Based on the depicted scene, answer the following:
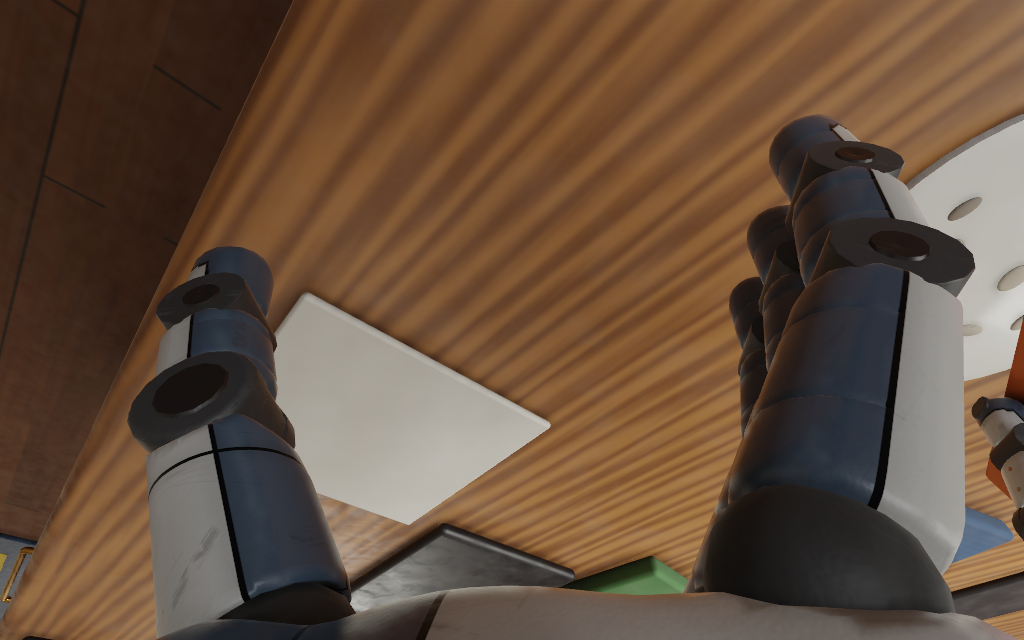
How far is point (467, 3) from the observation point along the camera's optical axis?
9.91 inches

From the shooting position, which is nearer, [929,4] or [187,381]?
[187,381]

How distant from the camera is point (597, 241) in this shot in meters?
0.347

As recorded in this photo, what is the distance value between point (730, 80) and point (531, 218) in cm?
14.3

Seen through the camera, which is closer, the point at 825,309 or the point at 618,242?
the point at 825,309

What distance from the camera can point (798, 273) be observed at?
0.104m

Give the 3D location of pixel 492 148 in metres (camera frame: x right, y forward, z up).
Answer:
(-0.012, 0.302, 0.107)

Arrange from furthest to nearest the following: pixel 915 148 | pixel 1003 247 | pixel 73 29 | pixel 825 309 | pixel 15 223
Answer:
pixel 15 223 > pixel 73 29 > pixel 1003 247 > pixel 915 148 > pixel 825 309

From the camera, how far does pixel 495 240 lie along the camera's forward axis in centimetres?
34.5

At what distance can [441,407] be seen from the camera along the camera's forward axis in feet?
1.486

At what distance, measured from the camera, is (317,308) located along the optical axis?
37.3 centimetres

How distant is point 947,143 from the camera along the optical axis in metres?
0.305

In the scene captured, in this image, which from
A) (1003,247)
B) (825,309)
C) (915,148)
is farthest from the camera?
(1003,247)

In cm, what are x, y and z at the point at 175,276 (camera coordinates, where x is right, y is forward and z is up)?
(-25.3, 36.4, 3.3)

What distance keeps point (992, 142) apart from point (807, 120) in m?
0.303

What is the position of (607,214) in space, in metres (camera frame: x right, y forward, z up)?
(0.066, 0.333, 0.073)

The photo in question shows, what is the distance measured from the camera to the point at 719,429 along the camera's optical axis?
1.628 ft

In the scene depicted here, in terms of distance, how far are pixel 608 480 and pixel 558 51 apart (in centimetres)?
45.0

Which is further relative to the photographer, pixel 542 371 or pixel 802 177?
pixel 542 371

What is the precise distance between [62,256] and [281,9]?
0.914 meters

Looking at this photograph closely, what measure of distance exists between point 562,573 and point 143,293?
1.344 metres

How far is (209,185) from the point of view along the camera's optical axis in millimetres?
323

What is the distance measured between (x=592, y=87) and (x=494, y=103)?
0.189 feet
